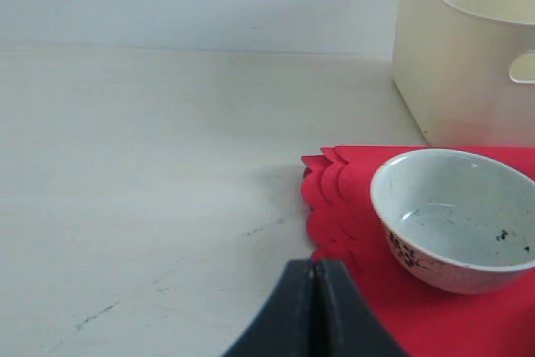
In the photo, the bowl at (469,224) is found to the right of the gripper.
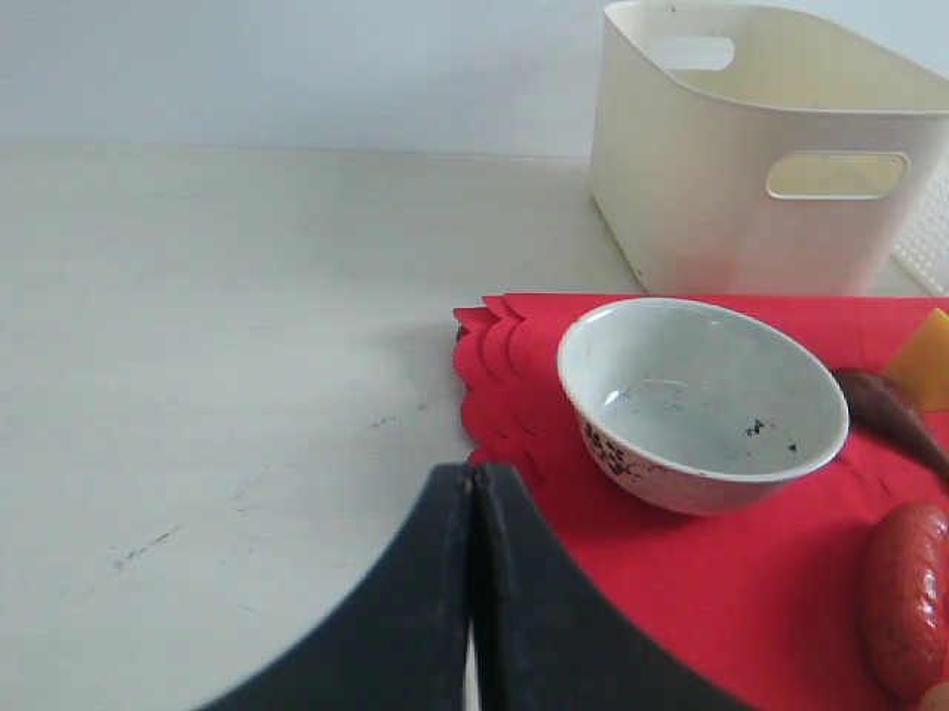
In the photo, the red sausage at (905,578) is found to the right of the gripper.
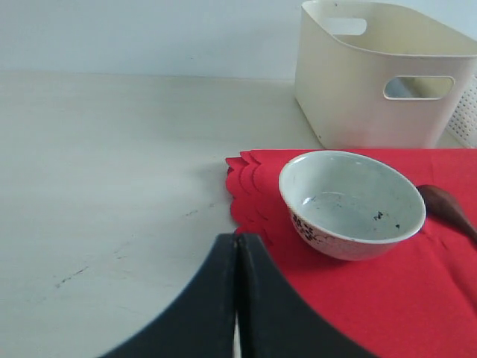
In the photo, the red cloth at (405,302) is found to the right of the gripper.
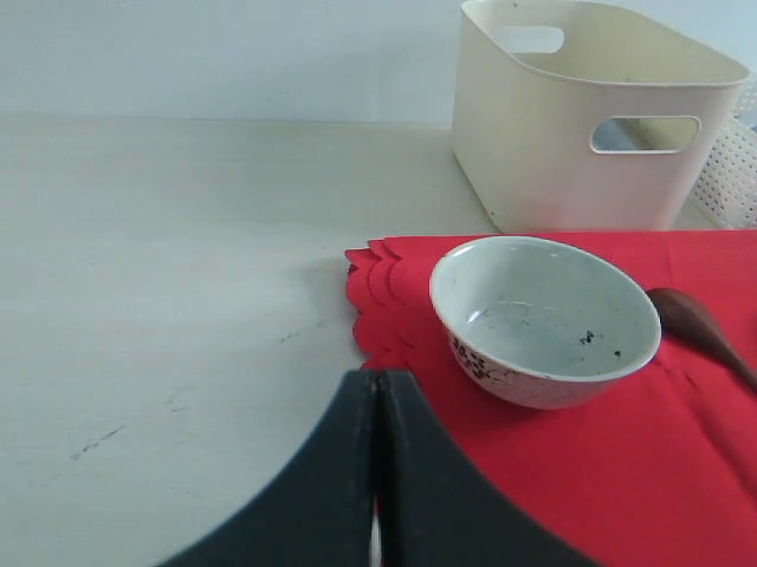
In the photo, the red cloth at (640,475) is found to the right of the gripper.
